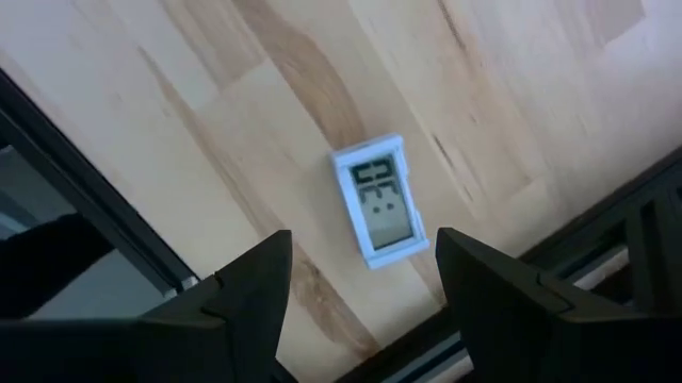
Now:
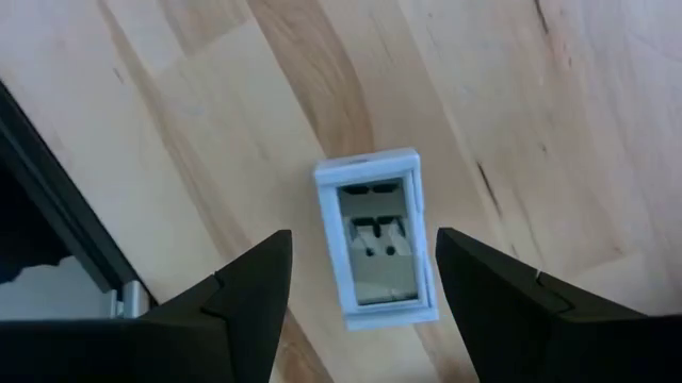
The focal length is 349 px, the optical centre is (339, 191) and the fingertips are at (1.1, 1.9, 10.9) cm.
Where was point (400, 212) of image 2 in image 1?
[392, 178]
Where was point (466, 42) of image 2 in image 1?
[415, 59]
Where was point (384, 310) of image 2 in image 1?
[392, 249]
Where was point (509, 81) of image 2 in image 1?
[446, 81]
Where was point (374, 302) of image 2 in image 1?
[385, 245]
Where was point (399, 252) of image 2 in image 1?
[396, 206]
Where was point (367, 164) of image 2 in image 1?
[368, 148]
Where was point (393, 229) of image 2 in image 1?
[389, 190]
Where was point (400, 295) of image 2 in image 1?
[401, 236]
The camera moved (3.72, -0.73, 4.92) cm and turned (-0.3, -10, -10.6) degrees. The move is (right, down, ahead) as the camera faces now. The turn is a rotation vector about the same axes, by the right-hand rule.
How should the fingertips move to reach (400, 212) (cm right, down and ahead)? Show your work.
Same point in image 1: (392, 178)
Lens distortion: small
Without the rotation = (392, 178) rotated by (0.3, 10, 10.6) degrees = (458, 192)
Shift in x = 458 - 400 = 58 px
Pixels from centre = 458 - 339 = 119 px
Depth = (focal length * move right - pixels from centre * move ahead) / shift = (349 * 3.72 - 119 * 4.92) / 58 = (1298.28 - 585.48) / 58 = 712.8 / 58 = 12.3 cm
Right of the camera = (x - centre x) * depth / focal length = (400 - 339) * 12.3 / 349 = 2.1 cm
Down from the camera = (y - centre y) * depth / focal length = (212 - 191) * 12.3 / 349 = 0.7 cm
Offset = (right, down, depth) - fingertips = (2.1, 0.7, 12.3) - (1.1, 1.9, 10.9) = (1.0, -1.2, 1.4) cm
If I closed now, would that point be between the fingertips? no
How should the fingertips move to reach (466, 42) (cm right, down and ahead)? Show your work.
Same point in image 1: (415, 59)
Lens distortion: small
Without the rotation = (415, 59) rotated by (0.3, 10, 10.6) degrees = (507, 72)
Shift in x = 507 - 466 = 41 px
Pixels from centre = 507 - 339 = 168 px
Depth = (focal length * move right - pixels from centre * move ahead) / shift = (349 * 3.72 - 168 * 4.92) / 41 = (1298.28 - 826.56) / 41 = 471.72 / 41 = 11.5 cm
Right of the camera = (x - centre x) * depth / focal length = (466 - 339) * 11.5 / 349 = 4.2 cm
Down from the camera = (y - centre y) * depth / focal length = (42 - 191) * 11.5 / 349 = -4.9 cm
Offset = (right, down, depth) - fingertips = (4.2, -4.9, 11.5) - (1.1, 1.9, 10.9) = (3.1, -6.8, 0.6) cm
If I closed now, would that point be between the fingertips? no
